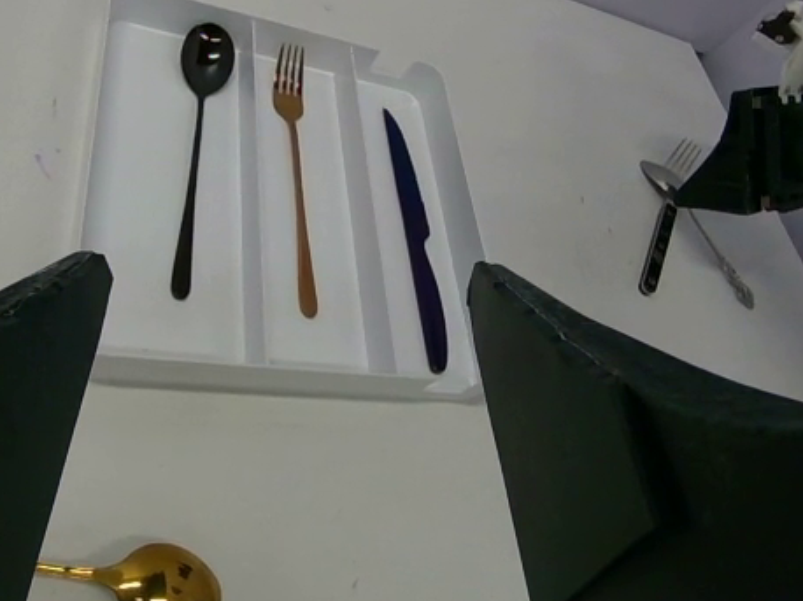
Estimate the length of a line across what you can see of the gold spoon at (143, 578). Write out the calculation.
Actual span ≈ 6.5 cm
Edge pixels: (69, 578), (216, 578)
Apparent span = 216 − 69 = 147 px
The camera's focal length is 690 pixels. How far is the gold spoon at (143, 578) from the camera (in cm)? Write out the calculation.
Depth = focal length × actual span / apparent span = 690 × 6.5 / 147 = 30.5 cm
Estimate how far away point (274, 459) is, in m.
0.37
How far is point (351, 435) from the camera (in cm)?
39.3
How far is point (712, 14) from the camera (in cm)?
84.1
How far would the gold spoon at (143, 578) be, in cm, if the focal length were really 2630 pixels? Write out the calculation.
Depth = focal length × actual span / apparent span = 2630 × 6.5 / 147 = 116.3 cm
